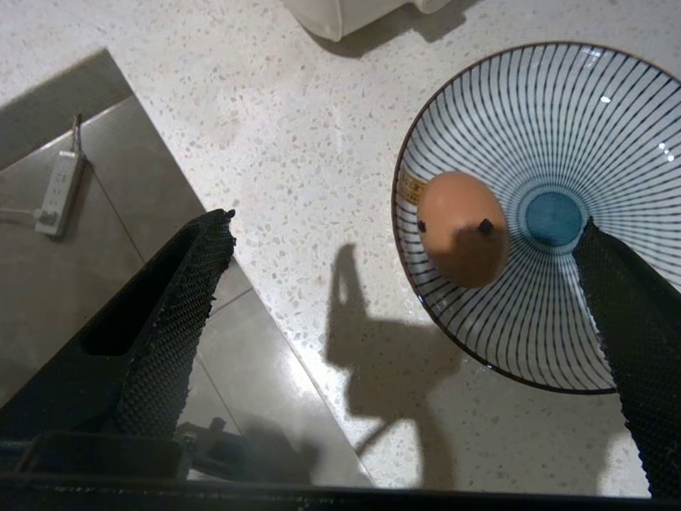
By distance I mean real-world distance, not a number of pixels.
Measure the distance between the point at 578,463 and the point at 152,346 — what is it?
0.234 m

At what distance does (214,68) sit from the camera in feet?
0.887

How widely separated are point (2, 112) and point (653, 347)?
0.344 metres

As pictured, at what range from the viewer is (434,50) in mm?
264

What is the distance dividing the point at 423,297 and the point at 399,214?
0.137 ft

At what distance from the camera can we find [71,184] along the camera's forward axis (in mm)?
1141

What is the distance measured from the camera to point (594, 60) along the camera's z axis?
0.226 metres

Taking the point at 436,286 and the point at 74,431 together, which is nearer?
the point at 74,431

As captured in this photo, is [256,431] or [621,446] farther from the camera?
[256,431]

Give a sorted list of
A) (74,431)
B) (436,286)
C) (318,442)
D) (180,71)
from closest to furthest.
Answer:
(74,431) < (436,286) < (180,71) < (318,442)

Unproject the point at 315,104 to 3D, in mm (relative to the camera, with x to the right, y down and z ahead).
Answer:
(-14, -87, 264)

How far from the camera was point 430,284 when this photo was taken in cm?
22.8

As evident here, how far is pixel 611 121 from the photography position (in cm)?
23.7

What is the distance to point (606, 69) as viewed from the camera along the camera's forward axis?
0.741 feet

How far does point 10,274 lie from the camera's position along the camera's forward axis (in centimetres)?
113.0

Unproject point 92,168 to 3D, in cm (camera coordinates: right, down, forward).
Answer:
(-62.2, -21.9, 117.2)

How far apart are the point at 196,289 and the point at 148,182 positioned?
1158mm

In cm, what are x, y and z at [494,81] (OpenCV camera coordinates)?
(8.0, -9.0, 23.4)

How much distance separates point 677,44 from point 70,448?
1.103 ft

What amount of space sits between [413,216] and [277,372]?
90.0 cm

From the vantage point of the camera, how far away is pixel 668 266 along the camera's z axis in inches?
8.87

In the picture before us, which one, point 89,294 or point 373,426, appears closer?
point 373,426

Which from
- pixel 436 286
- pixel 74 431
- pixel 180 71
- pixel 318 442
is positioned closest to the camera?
pixel 74 431
